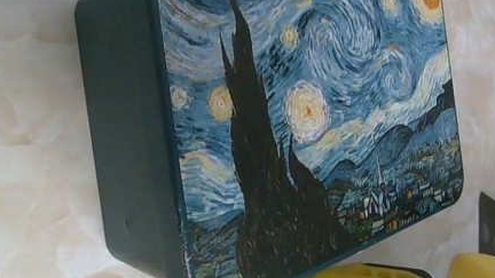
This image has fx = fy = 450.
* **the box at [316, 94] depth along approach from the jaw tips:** 3.6 inches
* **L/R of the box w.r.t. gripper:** right
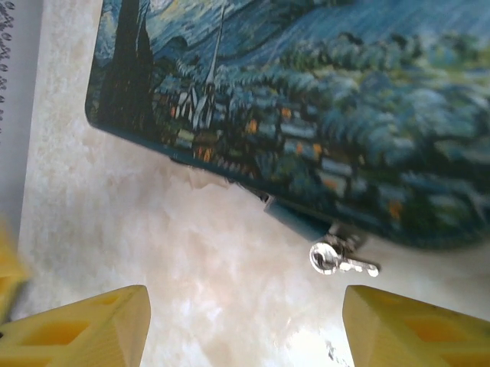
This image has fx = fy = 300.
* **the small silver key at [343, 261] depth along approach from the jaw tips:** 1.4 inches
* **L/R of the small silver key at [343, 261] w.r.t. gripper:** right
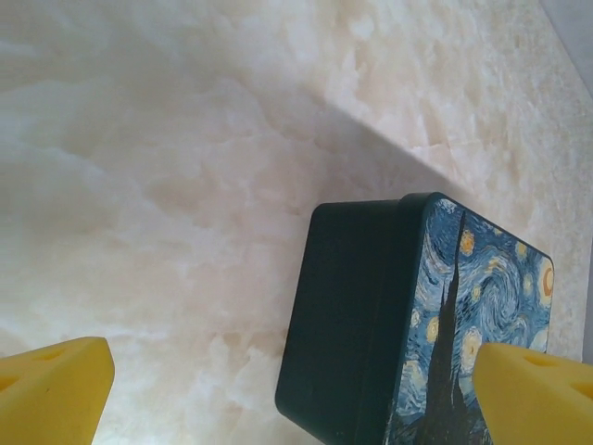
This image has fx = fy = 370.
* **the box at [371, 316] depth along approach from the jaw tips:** 2.3 inches
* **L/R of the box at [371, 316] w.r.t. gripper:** right
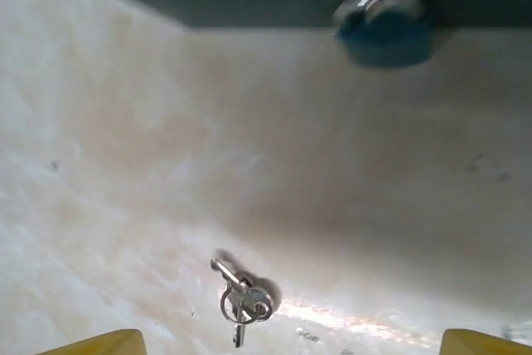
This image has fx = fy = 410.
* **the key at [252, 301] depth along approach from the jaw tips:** 2.1 inches
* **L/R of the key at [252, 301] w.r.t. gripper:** left
